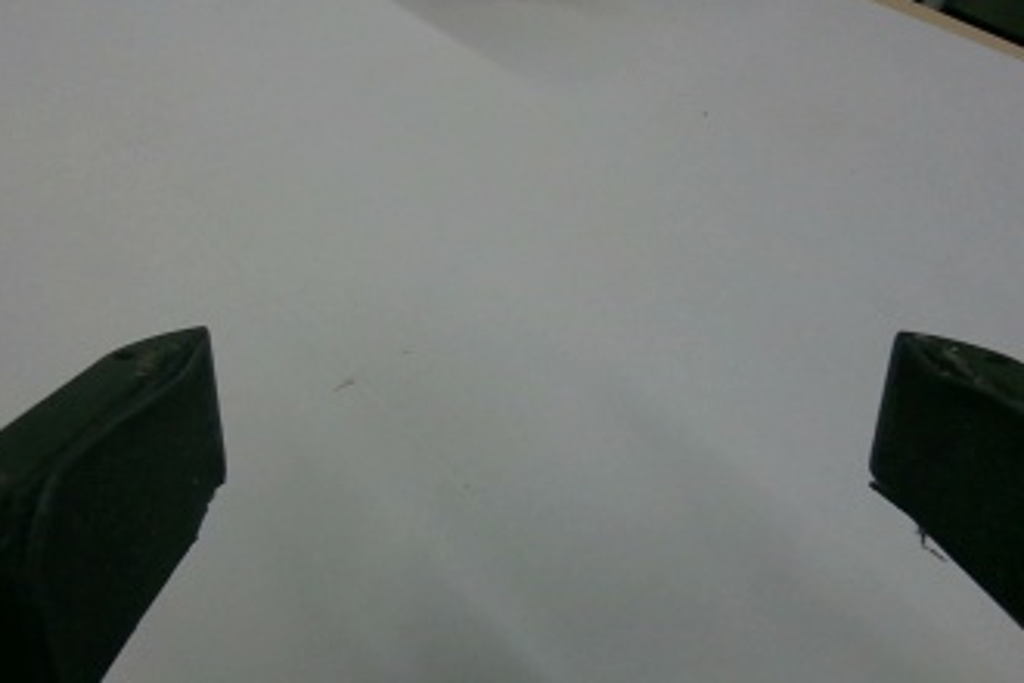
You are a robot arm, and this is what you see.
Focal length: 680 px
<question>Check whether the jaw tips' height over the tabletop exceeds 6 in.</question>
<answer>No</answer>
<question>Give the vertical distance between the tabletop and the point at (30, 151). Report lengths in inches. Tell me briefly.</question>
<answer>Its height is 0.0 in.</answer>
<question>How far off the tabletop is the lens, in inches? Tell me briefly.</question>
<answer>The camera is at 6.0 in.</answer>
